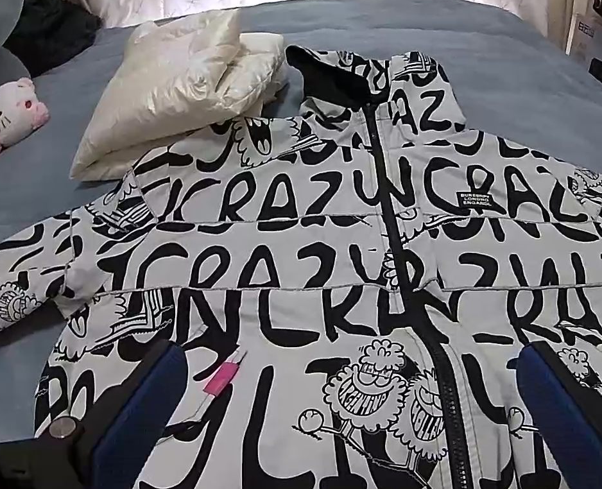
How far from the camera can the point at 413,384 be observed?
10.01 inches

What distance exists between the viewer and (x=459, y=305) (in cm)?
32.8

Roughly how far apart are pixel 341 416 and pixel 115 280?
272 millimetres

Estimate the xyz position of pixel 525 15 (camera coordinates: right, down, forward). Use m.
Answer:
(0.771, -0.811, 1.047)

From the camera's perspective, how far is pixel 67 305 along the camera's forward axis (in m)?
0.356

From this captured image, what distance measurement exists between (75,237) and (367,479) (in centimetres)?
42.8

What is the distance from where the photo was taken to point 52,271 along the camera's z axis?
354 mm

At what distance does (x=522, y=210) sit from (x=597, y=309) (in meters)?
0.155

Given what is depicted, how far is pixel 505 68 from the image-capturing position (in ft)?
2.266

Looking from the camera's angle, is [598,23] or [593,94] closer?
[593,94]

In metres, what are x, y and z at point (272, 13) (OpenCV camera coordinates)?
(-0.106, -0.708, 1.067)

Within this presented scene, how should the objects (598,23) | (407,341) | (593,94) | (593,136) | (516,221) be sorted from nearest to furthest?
1. (407,341)
2. (516,221)
3. (593,136)
4. (593,94)
5. (598,23)

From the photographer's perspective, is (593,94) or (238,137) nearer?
(238,137)

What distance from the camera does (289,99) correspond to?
64.4 centimetres

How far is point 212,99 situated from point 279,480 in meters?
0.424

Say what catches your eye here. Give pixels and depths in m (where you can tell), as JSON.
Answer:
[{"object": "printed jacket", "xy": [350, 286], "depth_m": 0.361}, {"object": "blue bed", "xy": [511, 36], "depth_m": 0.829}, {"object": "pink plush", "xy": [5, 117]}, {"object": "cream folded garment", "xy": [177, 94], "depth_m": 0.463}]

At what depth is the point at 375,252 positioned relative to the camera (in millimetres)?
387

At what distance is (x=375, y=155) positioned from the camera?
51.0 cm
